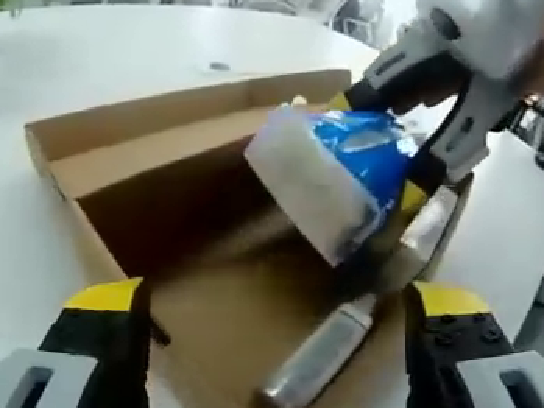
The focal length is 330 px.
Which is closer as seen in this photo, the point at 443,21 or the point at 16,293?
the point at 443,21

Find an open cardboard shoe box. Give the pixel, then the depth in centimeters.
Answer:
(166, 195), 20.0 centimeters

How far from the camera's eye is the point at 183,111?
35.0 centimetres

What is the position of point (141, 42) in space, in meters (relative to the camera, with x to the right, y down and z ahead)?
(-0.268, -0.317, 0.573)

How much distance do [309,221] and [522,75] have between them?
162 mm

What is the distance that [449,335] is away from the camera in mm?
77

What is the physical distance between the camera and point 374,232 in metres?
0.182

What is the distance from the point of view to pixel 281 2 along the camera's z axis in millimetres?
2870

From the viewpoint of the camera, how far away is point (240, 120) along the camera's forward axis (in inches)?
15.15

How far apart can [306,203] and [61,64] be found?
19.40 inches

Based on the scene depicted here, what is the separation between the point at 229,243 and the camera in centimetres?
26.5

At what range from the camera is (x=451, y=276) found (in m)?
0.289

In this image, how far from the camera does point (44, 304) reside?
0.589 feet

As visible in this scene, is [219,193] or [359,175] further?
[219,193]

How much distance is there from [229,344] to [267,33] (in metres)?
0.846

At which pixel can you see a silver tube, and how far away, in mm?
(315,358), 180 mm

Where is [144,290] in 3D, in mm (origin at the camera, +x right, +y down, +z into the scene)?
(-47, 33, 114)

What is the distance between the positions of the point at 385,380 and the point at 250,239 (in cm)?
15.7

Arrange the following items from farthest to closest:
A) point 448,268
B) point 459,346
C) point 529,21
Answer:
point 448,268 > point 529,21 > point 459,346
